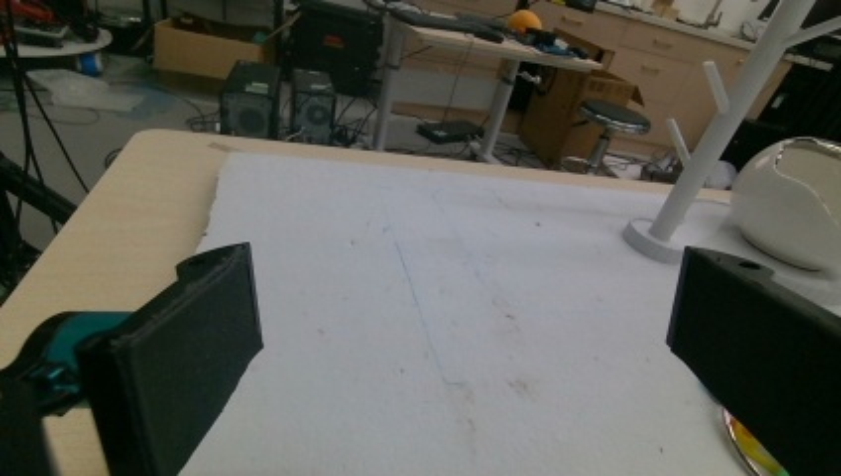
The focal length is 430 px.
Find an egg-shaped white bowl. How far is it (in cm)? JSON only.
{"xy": [786, 185], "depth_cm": 38.4}
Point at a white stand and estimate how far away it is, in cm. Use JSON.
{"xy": [649, 238], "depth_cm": 39.7}
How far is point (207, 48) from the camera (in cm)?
219.7
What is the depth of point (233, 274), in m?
0.08
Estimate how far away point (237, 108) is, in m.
1.42
